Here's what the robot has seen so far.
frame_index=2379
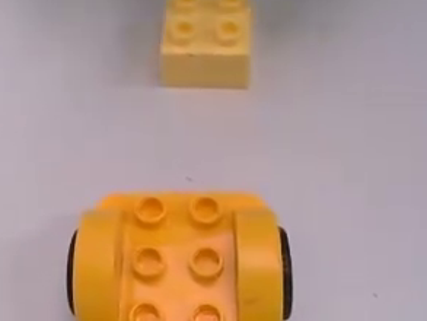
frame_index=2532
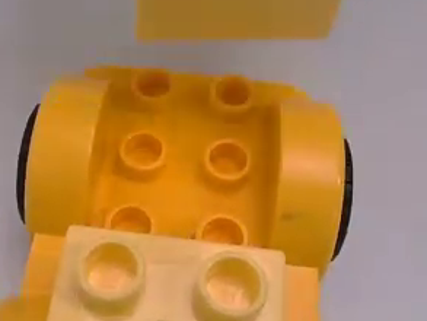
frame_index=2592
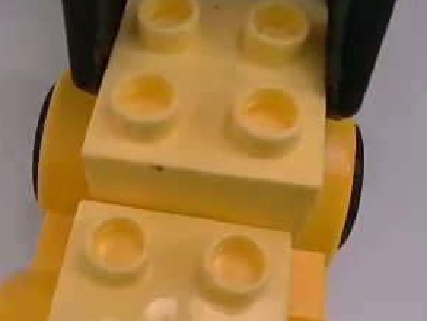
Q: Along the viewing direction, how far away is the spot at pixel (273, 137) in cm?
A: 8.1 centimetres
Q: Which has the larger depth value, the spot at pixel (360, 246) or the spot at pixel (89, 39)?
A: The spot at pixel (360, 246)
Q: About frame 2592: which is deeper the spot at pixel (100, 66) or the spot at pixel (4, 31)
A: The spot at pixel (4, 31)
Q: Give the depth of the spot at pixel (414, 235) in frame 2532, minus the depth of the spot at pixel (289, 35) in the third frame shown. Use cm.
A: 3.9 centimetres
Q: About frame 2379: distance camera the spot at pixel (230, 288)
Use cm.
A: 15.5 centimetres
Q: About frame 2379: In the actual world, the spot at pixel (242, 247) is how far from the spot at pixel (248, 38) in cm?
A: 9.1 centimetres
